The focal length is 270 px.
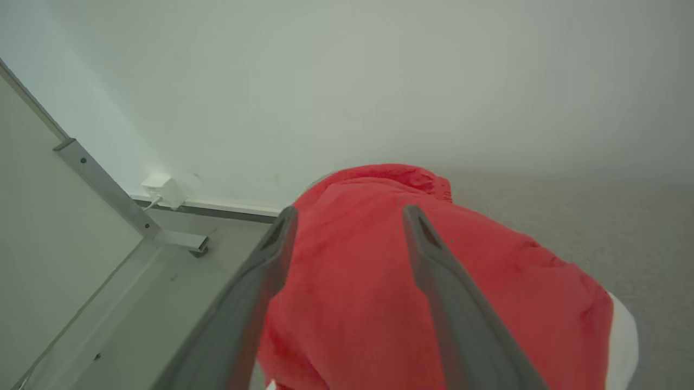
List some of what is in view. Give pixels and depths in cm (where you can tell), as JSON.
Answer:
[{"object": "white wall box", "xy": [163, 190], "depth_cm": 74.5}, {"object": "garment", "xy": [352, 282]}, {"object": "metal frame leg", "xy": [109, 195], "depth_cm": 62.5}]

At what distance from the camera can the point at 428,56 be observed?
380 millimetres

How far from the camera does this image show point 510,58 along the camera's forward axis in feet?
1.170

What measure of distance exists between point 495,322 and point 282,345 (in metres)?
0.113

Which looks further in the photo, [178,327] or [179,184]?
[179,184]

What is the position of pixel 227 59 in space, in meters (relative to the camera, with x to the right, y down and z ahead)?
(-0.213, -0.259, 0.455)

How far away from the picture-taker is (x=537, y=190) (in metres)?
0.301

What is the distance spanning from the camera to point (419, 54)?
0.381 m

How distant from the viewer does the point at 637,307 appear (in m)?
0.188

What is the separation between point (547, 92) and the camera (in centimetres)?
37.1

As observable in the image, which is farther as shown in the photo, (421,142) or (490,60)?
(421,142)

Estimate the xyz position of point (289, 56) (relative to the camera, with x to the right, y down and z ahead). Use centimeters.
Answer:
(-9.6, -24.6, 42.5)

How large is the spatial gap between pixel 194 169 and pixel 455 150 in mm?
619

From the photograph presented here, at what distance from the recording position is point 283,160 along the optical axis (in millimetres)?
574

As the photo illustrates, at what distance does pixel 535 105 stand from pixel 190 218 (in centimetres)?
93.0

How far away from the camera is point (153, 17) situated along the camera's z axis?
0.433 metres

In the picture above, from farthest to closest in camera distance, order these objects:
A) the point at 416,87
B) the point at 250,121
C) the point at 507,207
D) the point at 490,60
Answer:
the point at 250,121
the point at 416,87
the point at 490,60
the point at 507,207

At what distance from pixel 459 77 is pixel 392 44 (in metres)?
0.110
